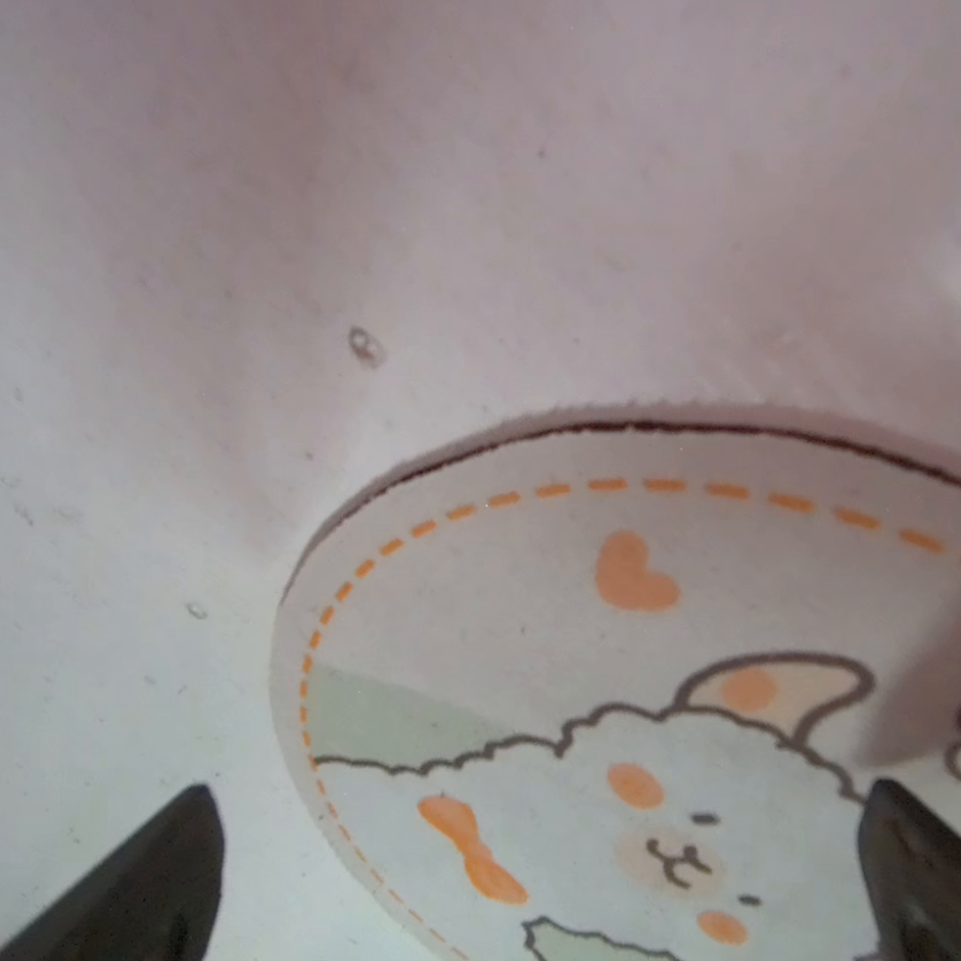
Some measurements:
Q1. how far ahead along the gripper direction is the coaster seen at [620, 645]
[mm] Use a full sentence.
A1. Measured along the approach axis, the fingertips are short of the coaster seen at [620, 645] by 19mm.

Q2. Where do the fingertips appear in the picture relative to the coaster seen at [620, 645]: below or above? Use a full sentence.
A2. In the picture, the fingertips are below the coaster seen at [620, 645].

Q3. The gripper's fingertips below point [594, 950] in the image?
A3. No.

